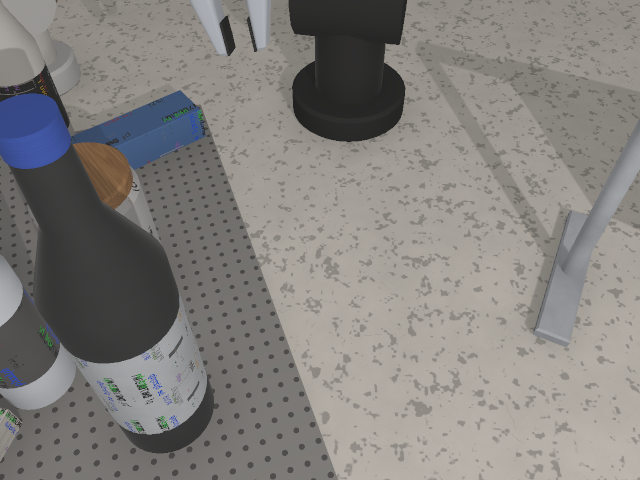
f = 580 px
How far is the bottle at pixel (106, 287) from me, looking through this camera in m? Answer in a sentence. The bottle at pixel (106, 287) sits about 0.302 m away.
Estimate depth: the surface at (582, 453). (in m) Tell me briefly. About 0.455 m from the camera.
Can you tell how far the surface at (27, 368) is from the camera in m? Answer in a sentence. I'd say 0.437 m.
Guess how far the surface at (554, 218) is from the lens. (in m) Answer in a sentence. It's roughly 0.611 m from the lens.
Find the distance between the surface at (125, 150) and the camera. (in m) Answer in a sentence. That's 0.632 m.
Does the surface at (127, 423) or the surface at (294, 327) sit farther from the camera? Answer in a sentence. It's the surface at (294, 327).
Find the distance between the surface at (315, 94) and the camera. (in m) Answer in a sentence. It's about 0.692 m away.
